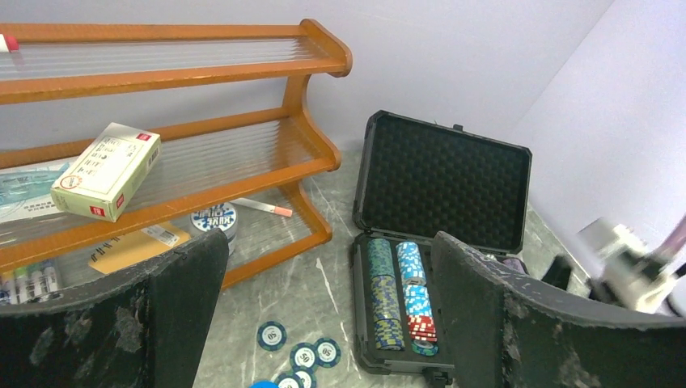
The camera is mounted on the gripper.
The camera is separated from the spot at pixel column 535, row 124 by 91.5 centimetres.
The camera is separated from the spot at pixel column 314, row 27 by 46.4 centimetres.
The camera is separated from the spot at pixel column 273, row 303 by 50.9 centimetres.
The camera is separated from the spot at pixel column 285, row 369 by 45.1 centimetres.
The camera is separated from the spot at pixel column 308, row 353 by 46.9 centimetres.
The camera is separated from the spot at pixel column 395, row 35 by 64.8 centimetres.
